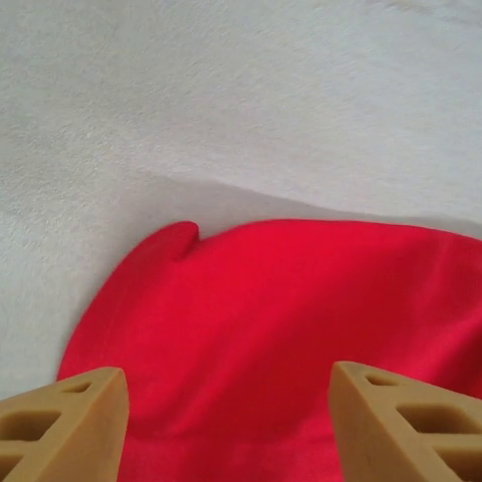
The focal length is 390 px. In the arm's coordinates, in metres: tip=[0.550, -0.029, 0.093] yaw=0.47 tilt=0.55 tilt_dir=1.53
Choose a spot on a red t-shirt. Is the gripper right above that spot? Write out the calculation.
Red t-shirt: at (306, 321)
Spot straight below the gripper: (179, 328)
Error right in the image ~ 0.055 m
Error up in the image ~ 0.000 m
Image right, in the arm's axes = (cos(yaw), sin(yaw)) = (cos(0.47), sin(0.47)) = (0.892, 0.453)
Image up, in the arm's axes = (-sin(yaw), cos(yaw)) = (-0.453, 0.892)
Move = error right * image right + error up * image up = 0.055 * (0.892, 0.453) + 0.000 * (-0.453, 0.892) = (0.049, 0.025) m
Goal = tip + move = (0.550, -0.029) + (0.049, 0.025) = (0.599, -0.004) m
Distance to move = sqrt(0.049**2 + 0.025**2) = 0.055 m
Lined up (within 0.02 m)? 0.055 >= 0.02, so no
